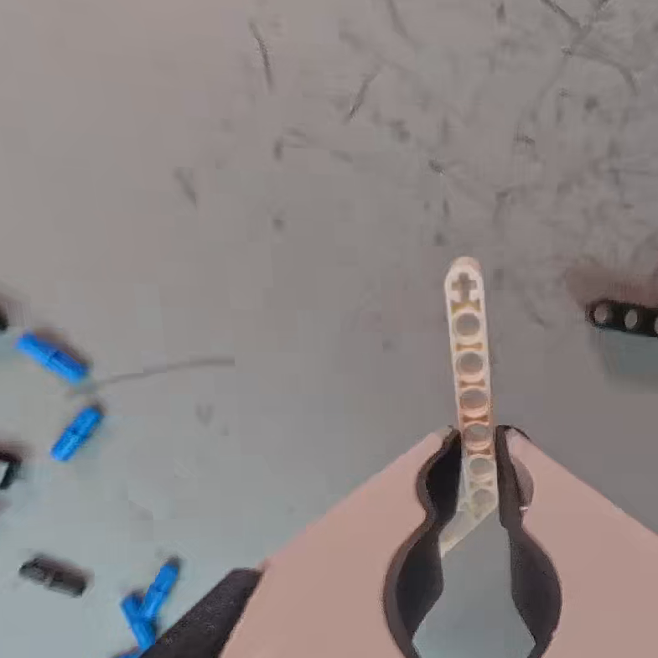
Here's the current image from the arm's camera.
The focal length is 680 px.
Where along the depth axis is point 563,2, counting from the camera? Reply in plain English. I'd say 18cm.
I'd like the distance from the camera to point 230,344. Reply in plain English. 19cm, roughly.
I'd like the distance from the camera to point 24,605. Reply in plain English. Roughly 20cm from the viewpoint.
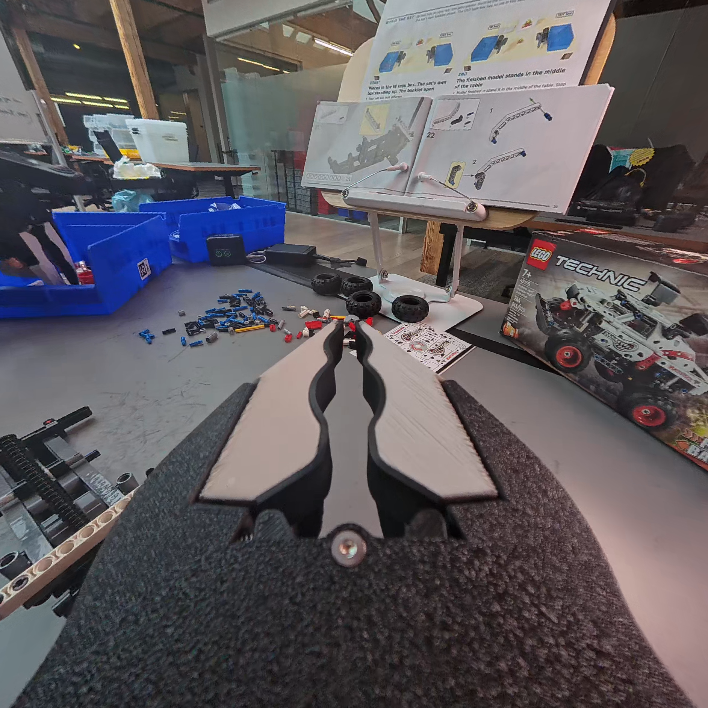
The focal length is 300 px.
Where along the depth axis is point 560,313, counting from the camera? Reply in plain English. I'd say 34cm.
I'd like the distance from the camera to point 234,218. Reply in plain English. 70cm, roughly.
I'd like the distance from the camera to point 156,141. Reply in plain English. Roughly 361cm from the viewpoint.
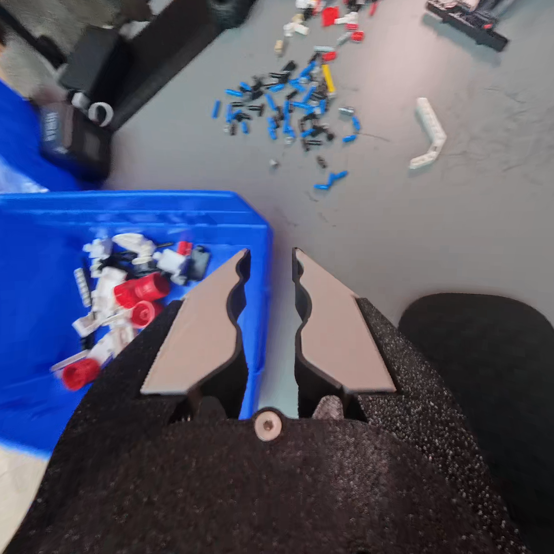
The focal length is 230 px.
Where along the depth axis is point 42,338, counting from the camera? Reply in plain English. I'd say 29cm.
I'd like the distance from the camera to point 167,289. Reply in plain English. 28cm, roughly.
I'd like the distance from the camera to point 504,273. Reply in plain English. Roughly 22cm from the viewpoint.
